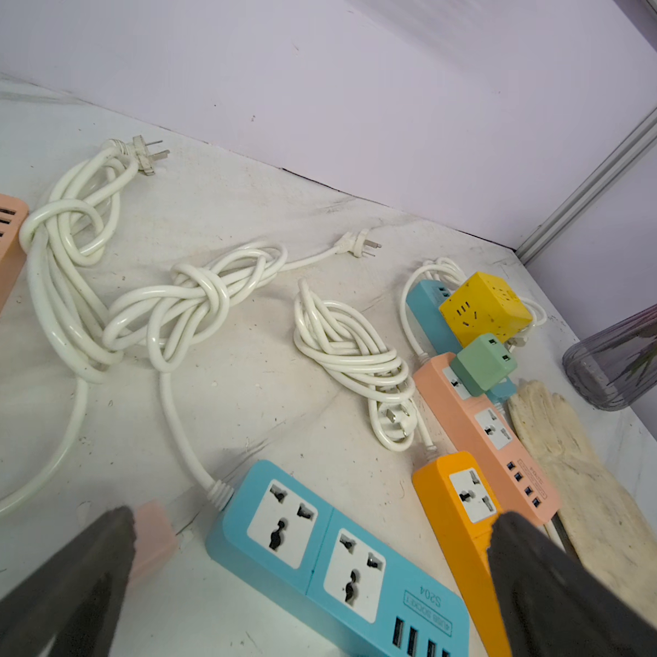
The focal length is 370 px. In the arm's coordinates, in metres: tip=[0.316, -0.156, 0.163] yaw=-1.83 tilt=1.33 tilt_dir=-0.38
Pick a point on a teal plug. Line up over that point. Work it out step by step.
Teal plug: at (484, 361)
Spot straight below the gripper: (188, 640)
Offset right in the picture ≈ 0.215 m
Offset up in the picture ≈ 0.200 m
Picture right, in the arm's axes = (cos(yaw), sin(yaw)) = (cos(-1.83), sin(-1.83)) = (-0.256, -0.967)
Picture up, in the arm's axes = (-sin(yaw), cos(yaw)) = (0.967, -0.256)
Move = offset right × picture right + offset up × picture up = 0.215 × (-0.256, -0.967) + 0.200 × (0.967, -0.256) = (0.138, -0.259) m
Goal = tip + move = (0.316, -0.156) + (0.138, -0.259) = (0.454, -0.415) m
Distance to move = √(0.138² + (-0.259)²) = 0.293 m
Lined up before the move (within 0.02 m)? 0.293 ≥ 0.02, so no
